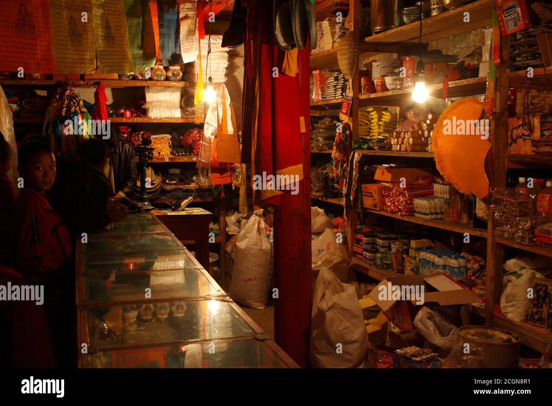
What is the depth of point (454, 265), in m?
3.668
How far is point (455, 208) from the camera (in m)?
3.752
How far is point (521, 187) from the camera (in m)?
3.131
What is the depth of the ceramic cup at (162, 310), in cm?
192.2
